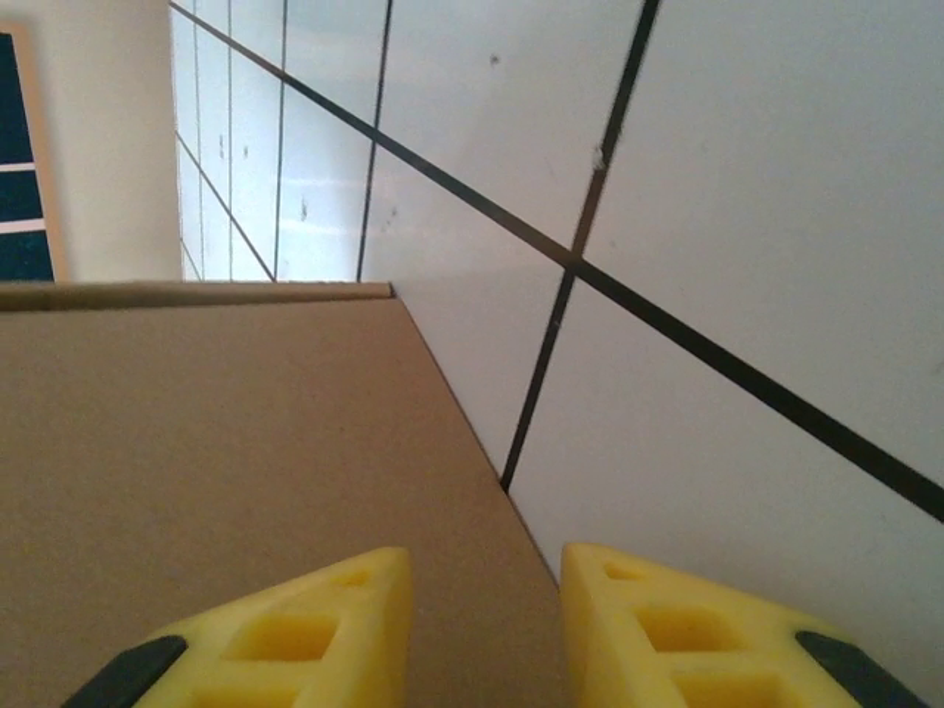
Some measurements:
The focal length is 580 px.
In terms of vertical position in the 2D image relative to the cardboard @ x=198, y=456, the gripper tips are further down.
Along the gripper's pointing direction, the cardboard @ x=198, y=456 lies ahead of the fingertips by 1.3 in.
